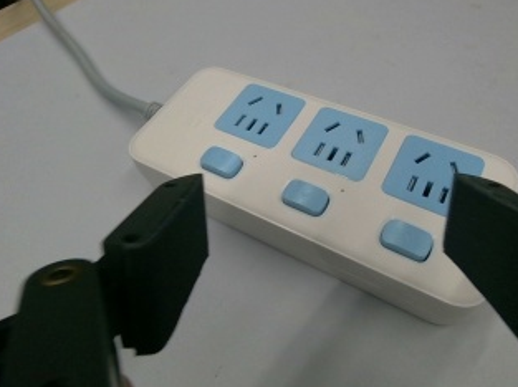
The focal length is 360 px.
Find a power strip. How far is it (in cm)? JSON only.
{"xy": [328, 179], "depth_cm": 15.1}
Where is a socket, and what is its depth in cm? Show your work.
Pixel: (341, 139)
Edges: (308, 129), (374, 156)
Apparent size = √((374 - 308)² + (156 - 129)²) = 71 px
Physical size ≈ 3.3 cm
Depth = focal length · physical size / apparent size = 360 · 3.3 / 71 = 16.7 cm
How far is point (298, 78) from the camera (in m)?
0.224
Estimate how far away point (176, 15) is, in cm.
27.5
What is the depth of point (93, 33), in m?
0.273
